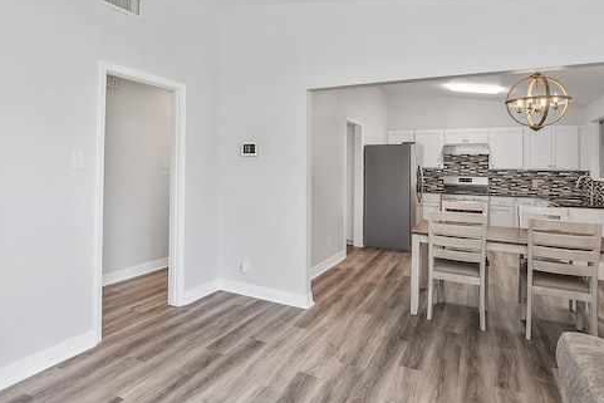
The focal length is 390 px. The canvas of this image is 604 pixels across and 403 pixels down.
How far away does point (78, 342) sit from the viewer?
2.58 metres

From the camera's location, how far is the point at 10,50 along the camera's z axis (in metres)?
2.06

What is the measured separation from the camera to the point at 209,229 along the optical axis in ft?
12.8

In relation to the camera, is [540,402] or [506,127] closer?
[540,402]

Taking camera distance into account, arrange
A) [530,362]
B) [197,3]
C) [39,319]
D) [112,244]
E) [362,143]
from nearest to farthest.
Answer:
[39,319]
[530,362]
[197,3]
[112,244]
[362,143]

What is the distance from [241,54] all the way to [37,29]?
6.49 ft

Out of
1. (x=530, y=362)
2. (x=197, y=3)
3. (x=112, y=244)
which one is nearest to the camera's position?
(x=530, y=362)

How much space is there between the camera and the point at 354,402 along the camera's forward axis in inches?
88.8

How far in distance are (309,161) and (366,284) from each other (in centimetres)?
171

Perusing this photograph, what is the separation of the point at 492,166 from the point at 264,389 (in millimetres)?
6287

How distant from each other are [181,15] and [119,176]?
1924mm

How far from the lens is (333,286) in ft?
14.5

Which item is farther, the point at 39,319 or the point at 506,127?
the point at 506,127

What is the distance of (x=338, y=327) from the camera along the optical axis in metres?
3.31

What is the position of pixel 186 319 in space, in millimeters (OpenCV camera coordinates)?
(-994, 1005, 3269)

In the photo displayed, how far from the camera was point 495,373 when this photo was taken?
8.70 feet

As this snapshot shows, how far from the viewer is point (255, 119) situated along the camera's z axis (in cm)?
381

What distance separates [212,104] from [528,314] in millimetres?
3288

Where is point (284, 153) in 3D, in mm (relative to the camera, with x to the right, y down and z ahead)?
(-180, -467, 3723)

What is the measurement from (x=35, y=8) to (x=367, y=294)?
12.3 ft

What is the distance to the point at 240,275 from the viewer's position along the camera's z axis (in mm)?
3992

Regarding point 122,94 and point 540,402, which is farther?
point 122,94

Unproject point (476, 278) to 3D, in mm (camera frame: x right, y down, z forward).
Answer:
(1422, 623, 3368)
